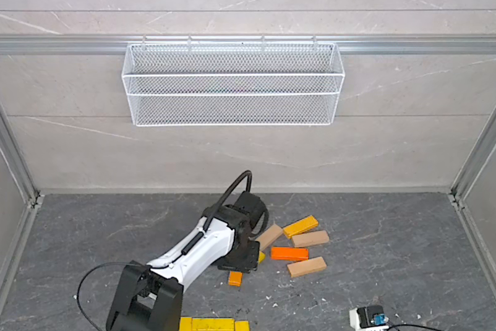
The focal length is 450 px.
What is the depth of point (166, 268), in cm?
66.5
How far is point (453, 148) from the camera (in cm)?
117.5
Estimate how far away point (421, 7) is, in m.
0.89
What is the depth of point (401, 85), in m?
1.02
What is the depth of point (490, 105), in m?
1.06
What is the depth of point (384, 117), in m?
1.09
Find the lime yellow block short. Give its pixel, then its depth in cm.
(242, 328), 96.0 cm
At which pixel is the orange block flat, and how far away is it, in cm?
(275, 253), 109.1 cm
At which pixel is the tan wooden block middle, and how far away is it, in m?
(312, 237), 1.127 m
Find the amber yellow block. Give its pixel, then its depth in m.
(306, 223), 1.158 m
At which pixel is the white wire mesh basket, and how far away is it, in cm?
(164, 90), 89.8 cm
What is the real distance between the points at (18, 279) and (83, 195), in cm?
28.9
